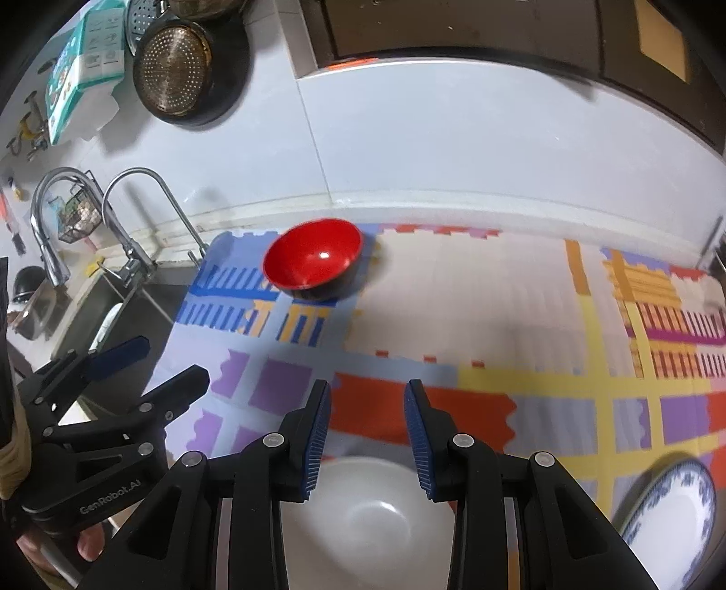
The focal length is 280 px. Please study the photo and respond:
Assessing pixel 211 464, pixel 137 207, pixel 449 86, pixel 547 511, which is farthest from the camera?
pixel 137 207

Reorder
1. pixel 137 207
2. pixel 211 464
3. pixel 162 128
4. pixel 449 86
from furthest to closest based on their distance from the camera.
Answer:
1. pixel 137 207
2. pixel 162 128
3. pixel 449 86
4. pixel 211 464

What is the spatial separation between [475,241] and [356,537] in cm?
36.1

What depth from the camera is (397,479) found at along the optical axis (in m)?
0.16

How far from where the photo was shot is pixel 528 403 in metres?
0.22

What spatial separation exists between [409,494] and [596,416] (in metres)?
0.20

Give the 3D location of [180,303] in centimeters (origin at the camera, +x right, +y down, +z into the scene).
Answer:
(-33.6, -1.5, 42.4)

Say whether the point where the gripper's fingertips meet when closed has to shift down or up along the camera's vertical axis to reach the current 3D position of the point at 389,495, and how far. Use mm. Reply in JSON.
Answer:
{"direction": "down", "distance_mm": 96}

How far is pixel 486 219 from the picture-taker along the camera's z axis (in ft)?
1.14

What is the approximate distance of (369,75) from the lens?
23.5cm

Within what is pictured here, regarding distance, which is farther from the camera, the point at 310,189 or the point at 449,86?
the point at 310,189

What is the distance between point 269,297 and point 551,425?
364mm

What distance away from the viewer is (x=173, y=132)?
31.0 cm

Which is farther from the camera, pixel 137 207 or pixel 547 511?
pixel 137 207

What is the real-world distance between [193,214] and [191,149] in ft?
0.52

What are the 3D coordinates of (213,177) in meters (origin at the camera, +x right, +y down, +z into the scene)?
(-0.269, -0.234, 0.392)

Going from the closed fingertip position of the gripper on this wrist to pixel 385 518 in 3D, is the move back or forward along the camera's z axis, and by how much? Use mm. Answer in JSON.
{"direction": "forward", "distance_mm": 46}

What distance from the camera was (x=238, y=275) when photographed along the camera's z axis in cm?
40.7

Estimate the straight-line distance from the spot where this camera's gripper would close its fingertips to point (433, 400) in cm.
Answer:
13.8

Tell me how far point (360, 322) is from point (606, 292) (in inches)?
13.00

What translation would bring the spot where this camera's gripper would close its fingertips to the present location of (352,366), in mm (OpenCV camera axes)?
(-17, 19, 152)

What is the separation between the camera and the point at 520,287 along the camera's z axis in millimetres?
299

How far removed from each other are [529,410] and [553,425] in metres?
0.03

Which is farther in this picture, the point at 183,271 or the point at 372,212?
the point at 183,271

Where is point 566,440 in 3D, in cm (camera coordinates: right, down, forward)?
(18.4, 11.8, 19.1)

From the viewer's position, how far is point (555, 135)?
0.757 ft

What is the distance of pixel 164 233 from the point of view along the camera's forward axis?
1.712 feet
